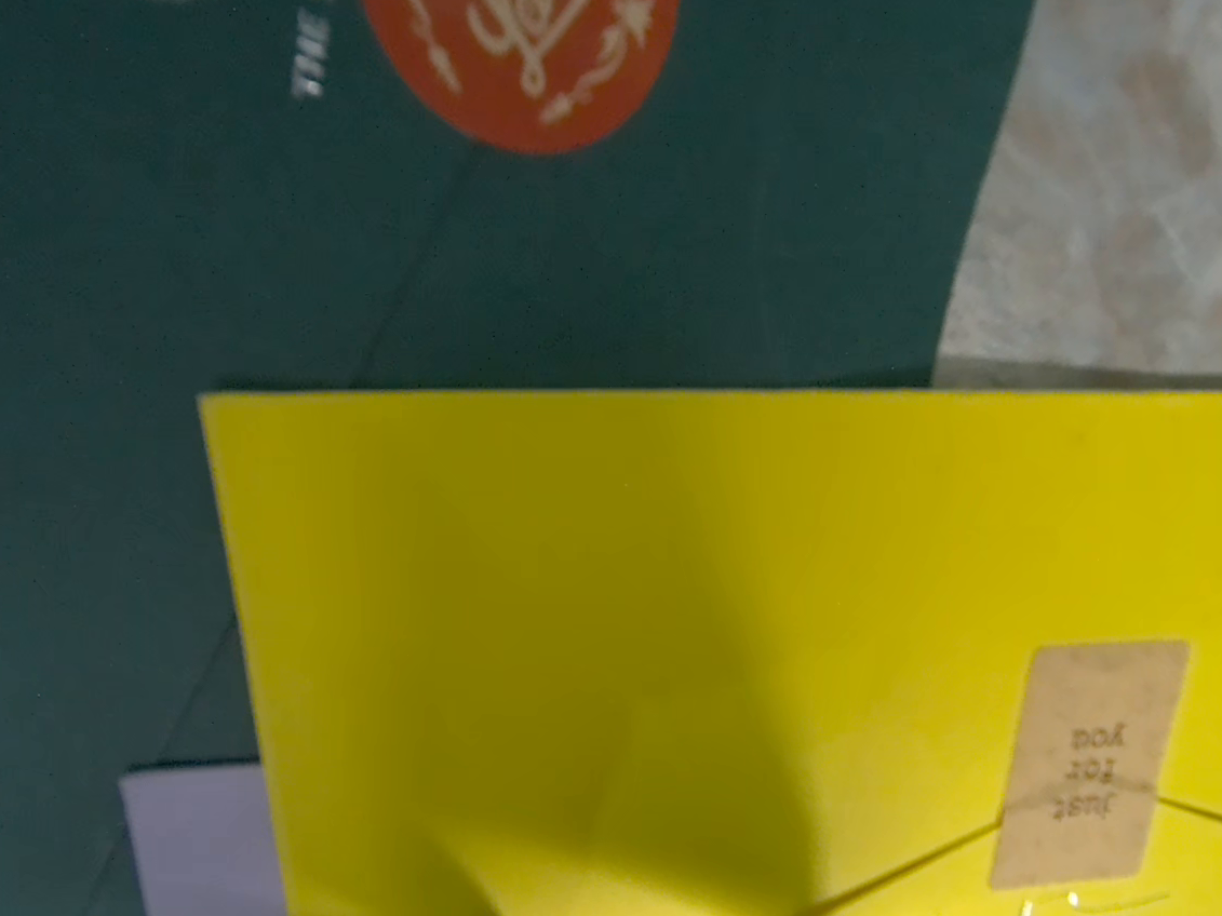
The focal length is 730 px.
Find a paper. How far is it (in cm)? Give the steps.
Position in the image: (1104, 694)
Edges: (1065, 883), (1112, 643)
Size in the image = √((1112 - 1065)² + (883 - 643)²) = 245 px
Physical size ≈ 3.6 cm
Distance from the camera = focal length × physical size / size in the image = 730 × 3.6 / 245 = 10.7 cm
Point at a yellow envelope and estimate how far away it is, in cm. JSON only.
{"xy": [644, 644], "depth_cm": 8.7}
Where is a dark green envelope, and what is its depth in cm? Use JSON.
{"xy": [118, 234], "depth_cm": 7.2}
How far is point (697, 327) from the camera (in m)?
0.08
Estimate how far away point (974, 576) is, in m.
0.09
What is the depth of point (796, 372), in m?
0.09
